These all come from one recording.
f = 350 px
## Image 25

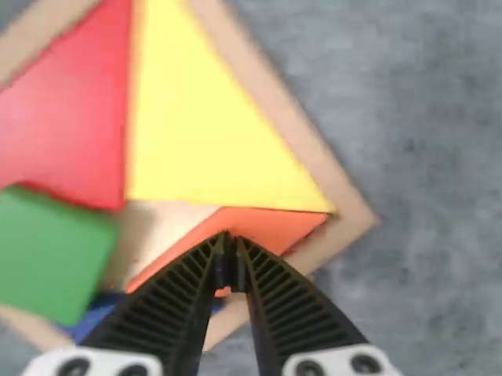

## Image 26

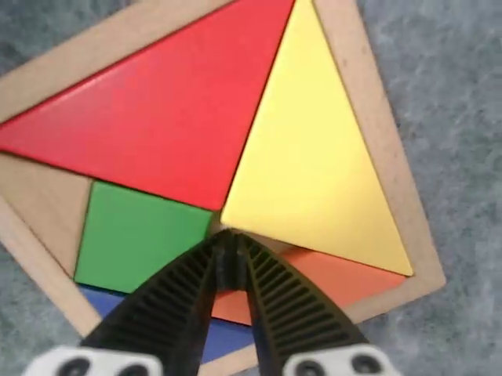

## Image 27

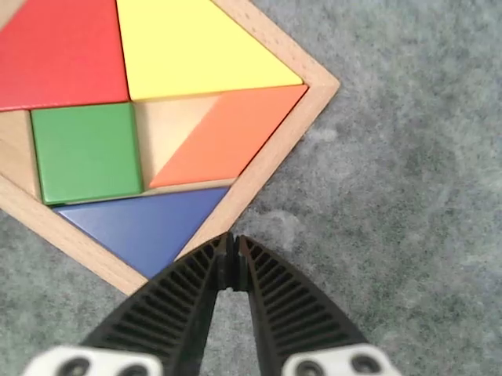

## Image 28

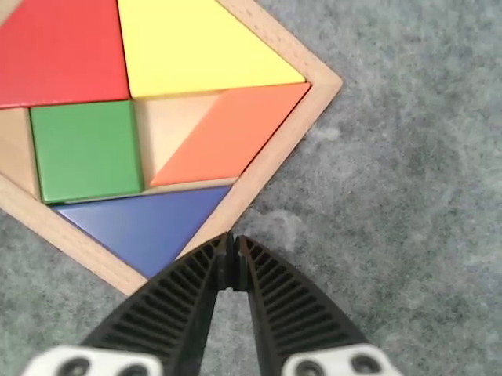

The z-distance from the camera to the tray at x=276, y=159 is 15.0 centimeters.
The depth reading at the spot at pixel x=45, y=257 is 14.3 centimeters.
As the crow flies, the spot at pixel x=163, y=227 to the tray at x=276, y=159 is 5.4 centimeters.
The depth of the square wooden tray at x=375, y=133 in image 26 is 10.6 centimeters.
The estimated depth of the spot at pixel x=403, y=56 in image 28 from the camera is 16.2 centimeters.
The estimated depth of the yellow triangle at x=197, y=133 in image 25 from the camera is 11.4 centimeters.
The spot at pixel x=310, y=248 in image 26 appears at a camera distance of 11.8 centimeters.
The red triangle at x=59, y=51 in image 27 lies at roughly 13.6 centimeters from the camera.
